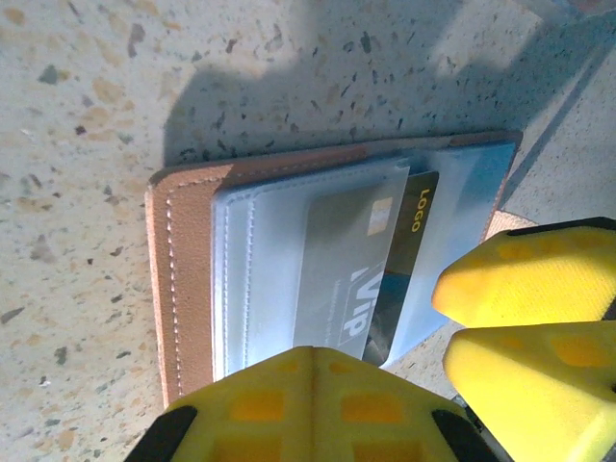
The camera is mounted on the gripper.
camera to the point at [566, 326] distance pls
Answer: about 9.4 centimeters
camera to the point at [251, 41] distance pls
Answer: about 7.3 centimeters
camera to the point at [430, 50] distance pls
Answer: about 10.8 centimeters
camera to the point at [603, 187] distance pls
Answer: about 35.9 centimeters
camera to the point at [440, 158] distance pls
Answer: about 12.0 centimeters
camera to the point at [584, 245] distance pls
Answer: about 12.3 centimeters
